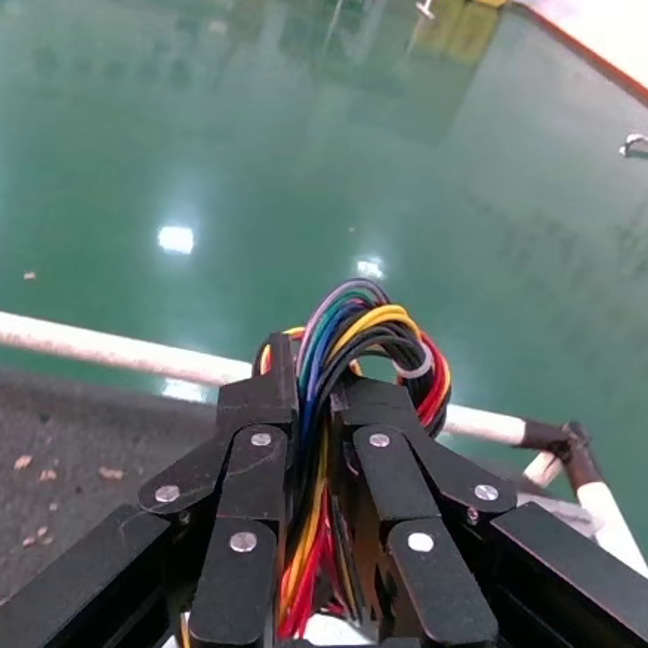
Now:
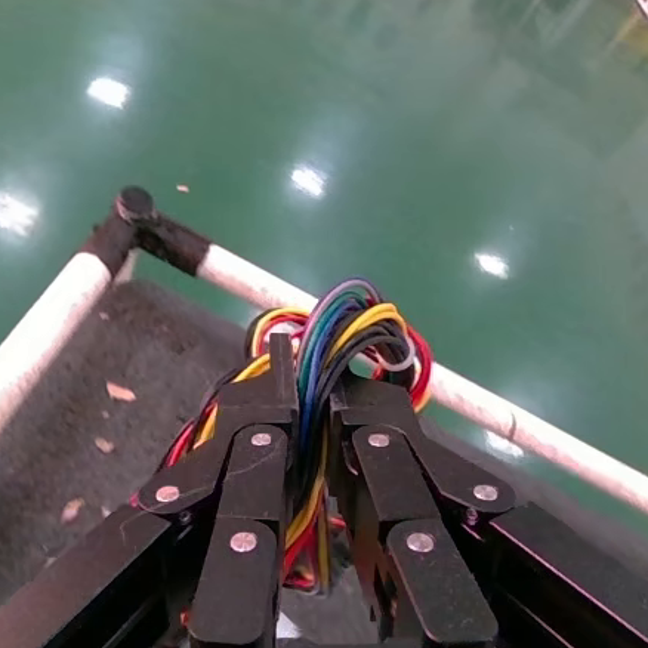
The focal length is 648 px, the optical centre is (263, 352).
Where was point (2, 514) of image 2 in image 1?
out of view
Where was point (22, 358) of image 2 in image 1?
out of view
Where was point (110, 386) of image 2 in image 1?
out of view
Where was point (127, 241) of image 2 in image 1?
out of view
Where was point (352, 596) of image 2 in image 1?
hidden
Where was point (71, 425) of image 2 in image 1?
out of view
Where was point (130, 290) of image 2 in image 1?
out of view
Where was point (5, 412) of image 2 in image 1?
out of view
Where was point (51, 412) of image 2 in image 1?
out of view
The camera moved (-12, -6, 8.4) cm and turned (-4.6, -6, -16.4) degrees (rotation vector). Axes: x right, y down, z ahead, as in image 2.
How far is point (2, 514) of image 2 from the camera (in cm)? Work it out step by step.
Match in image 1: out of view, so can't triangulate
Depth ≈ 37.4 cm
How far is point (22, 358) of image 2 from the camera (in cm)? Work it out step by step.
Match in image 1: out of view, so can't triangulate
Depth ≈ 36.8 cm
